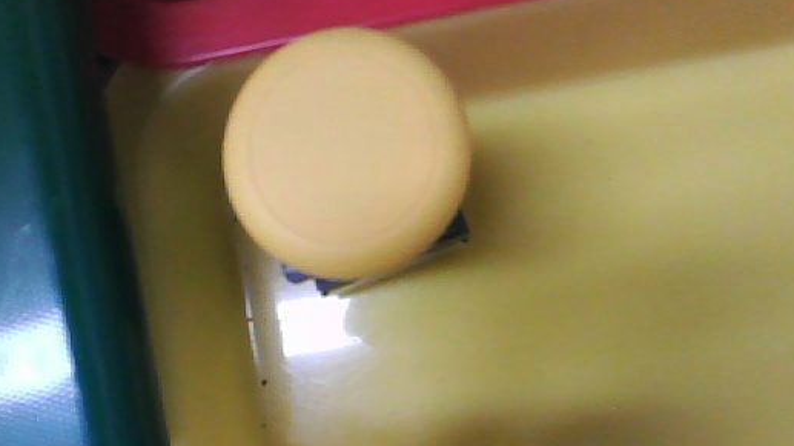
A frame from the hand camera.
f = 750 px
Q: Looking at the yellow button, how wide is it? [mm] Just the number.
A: 39
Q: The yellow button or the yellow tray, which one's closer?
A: yellow button
